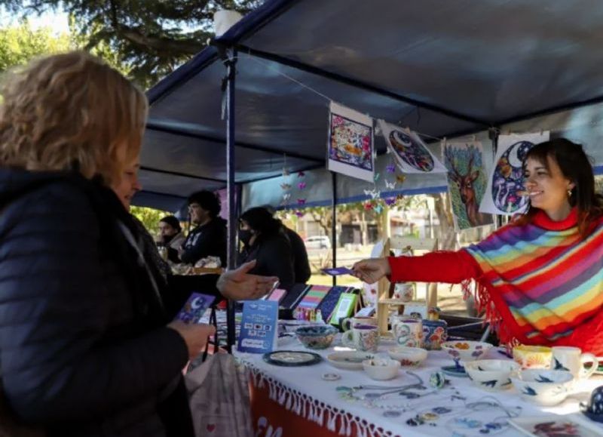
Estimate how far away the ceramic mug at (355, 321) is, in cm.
219.3
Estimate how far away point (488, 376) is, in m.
1.413
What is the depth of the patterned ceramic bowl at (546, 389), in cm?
128.1
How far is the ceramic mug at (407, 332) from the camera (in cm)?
187.4
